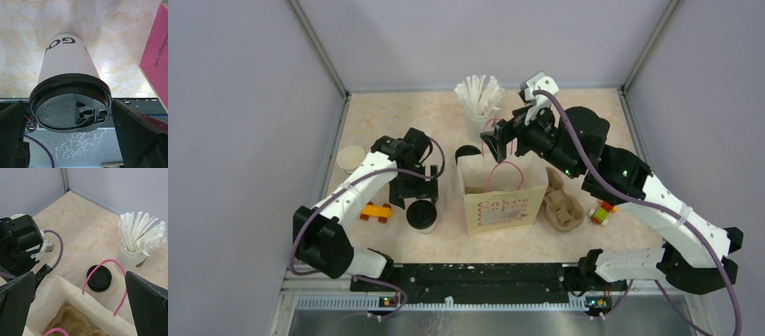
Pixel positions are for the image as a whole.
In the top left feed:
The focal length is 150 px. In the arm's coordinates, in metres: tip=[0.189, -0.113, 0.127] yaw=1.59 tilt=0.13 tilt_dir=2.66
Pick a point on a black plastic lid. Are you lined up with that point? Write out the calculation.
Black plastic lid: pixel (70, 111)
Where the gripper would land: (67, 103)
Offset right in the picture: about 0.002 m
Offset up in the picture: about -0.013 m
Picture right, in the arm's axes = (cos(yaw), sin(yaw)) = (cos(1.59), sin(1.59)) = (-0.019, 1.000)
Picture up, in the arm's axes = (-sin(yaw), cos(yaw)) = (-1.000, -0.019)
Move = offset right * picture right + offset up * picture up = 0.002 * (-0.019, 1.000) + (-0.013) * (-1.000, -0.019) = (0.013, 0.002) m
Goal = tip + move = (0.189, -0.113) + (0.013, 0.002) = (0.202, -0.111) m
Length of the move = sqrt(0.013^2 + 0.002^2) = 0.013 m
Lined up (within 0.02 m)? 0.013 < 0.02, so yes
